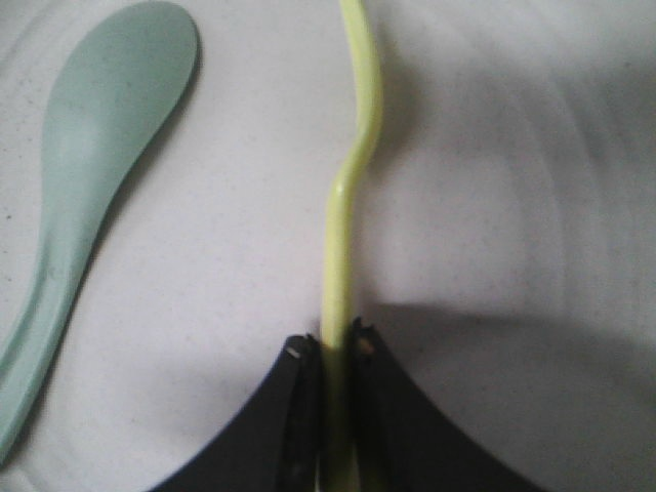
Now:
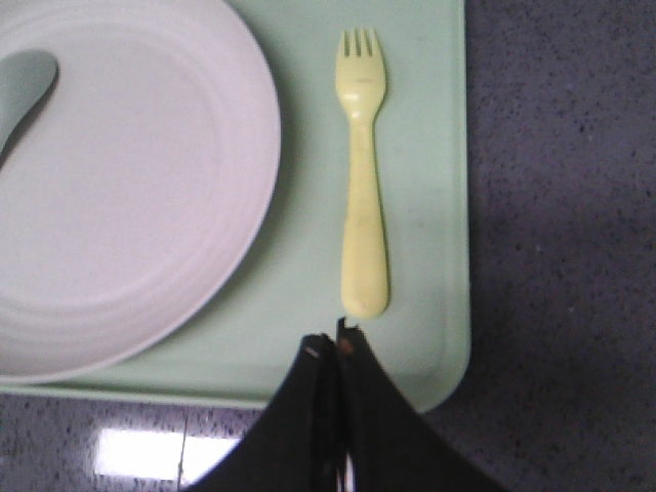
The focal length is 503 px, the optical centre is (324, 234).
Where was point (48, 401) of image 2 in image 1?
out of view
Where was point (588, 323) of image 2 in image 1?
out of view
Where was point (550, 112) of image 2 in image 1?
out of view
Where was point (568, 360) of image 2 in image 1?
out of view
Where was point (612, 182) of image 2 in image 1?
out of view
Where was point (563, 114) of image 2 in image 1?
out of view
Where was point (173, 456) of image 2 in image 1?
out of view
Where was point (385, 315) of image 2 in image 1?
out of view
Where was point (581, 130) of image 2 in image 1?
out of view
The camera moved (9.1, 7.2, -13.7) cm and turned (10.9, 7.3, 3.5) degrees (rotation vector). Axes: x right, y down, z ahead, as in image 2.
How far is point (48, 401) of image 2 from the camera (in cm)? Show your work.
In image 1: out of view, so can't triangulate
Estimated depth ≈ 24.7 cm
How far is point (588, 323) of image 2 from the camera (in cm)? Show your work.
In image 1: out of view, so can't triangulate
Estimated depth ≈ 23.2 cm
